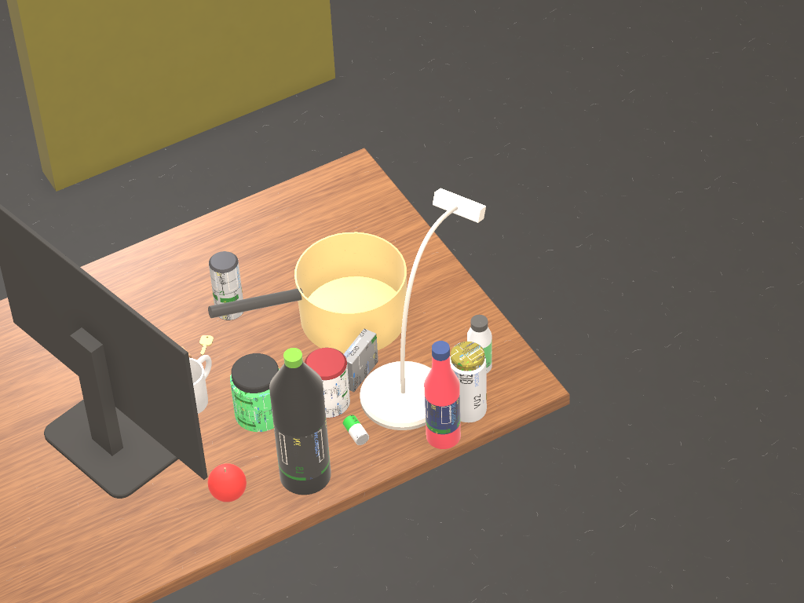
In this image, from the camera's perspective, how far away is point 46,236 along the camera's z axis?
5.606 meters

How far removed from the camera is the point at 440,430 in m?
3.862

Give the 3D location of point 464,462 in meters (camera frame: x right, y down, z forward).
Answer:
(0.140, 0.362, 5.079)

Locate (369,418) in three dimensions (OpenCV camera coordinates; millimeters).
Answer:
(-57, 203, 3943)

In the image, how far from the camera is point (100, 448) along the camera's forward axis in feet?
12.836

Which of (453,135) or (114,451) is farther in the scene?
(453,135)

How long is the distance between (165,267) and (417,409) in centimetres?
59.9

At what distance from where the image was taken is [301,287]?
13.445 ft

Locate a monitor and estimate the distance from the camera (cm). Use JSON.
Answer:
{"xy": [111, 364], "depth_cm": 374.0}

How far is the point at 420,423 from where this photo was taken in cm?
392.1

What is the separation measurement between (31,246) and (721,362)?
2.064m

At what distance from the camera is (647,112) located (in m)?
5.836

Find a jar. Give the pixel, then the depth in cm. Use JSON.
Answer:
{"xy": [253, 391], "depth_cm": 385.6}

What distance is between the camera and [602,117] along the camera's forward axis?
19.127 feet

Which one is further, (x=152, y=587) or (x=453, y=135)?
(x=453, y=135)

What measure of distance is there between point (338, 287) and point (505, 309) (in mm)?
1283

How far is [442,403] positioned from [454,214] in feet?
6.048

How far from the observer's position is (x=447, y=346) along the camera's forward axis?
3.750 metres

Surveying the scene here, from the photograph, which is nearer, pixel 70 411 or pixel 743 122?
pixel 70 411
